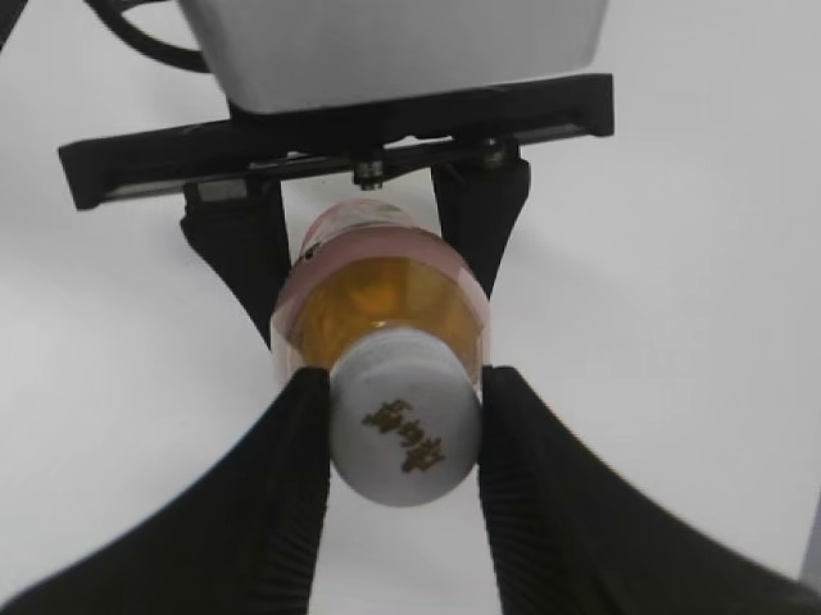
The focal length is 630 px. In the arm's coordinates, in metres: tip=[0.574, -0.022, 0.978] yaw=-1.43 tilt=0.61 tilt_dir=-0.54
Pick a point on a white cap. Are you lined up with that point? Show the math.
White cap: at (404, 432)
Where the gripper would land if lowered straight down: (407, 416)
Error right in the picture ≈ 0.000 m
Error up in the picture ≈ -0.003 m
Picture right, in the arm's axes = (cos(yaw), sin(yaw)) = (cos(-1.43), sin(-1.43)) = (0.140, -0.990)
Picture up, in the arm's axes = (-sin(yaw), cos(yaw)) = (0.990, 0.140)
Move = error right · picture right + error up · picture up = 0.000 · (0.140, -0.990) + (-0.003) · (0.990, 0.140) = (-0.003, 0.000) m
New position = tip + move = (0.574, -0.022) + (-0.003, 0.000) = (0.571, -0.022) m
Distance to move = √((-0.003)² + 0.000²) = 0.003 m
Lined up (within 0.02 m)? 0.003 < 0.02, so yes
